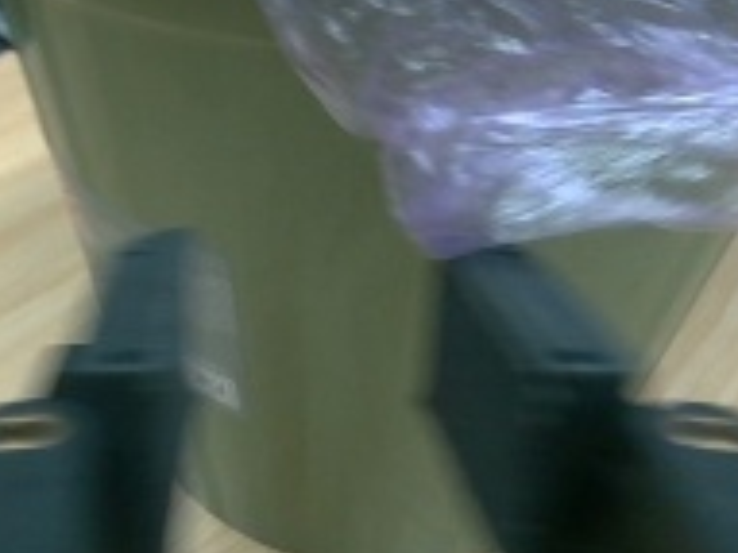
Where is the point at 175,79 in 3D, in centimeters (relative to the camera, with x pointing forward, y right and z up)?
(13.7, -3.2, 3.3)

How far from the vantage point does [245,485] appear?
0.226m

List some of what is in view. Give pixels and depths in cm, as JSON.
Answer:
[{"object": "bin wall", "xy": [299, 330], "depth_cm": 17.5}]

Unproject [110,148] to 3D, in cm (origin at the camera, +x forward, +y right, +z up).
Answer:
(15.8, -5.0, 2.5)

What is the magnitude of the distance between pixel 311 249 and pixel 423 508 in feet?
0.308

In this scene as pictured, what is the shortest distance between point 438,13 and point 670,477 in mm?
53

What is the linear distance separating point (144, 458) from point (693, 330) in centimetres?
28.6

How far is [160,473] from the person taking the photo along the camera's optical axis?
8.1 centimetres

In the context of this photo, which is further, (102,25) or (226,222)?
(226,222)

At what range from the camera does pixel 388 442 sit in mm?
199

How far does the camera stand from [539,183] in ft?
0.309

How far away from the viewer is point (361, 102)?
9.4 cm

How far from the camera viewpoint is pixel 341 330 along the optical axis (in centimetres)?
17.3

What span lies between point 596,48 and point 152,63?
0.240ft

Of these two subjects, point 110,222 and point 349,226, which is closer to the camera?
point 349,226

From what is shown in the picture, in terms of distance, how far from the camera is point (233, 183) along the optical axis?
151 mm

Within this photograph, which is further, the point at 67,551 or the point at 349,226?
the point at 349,226

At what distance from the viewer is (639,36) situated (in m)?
0.097
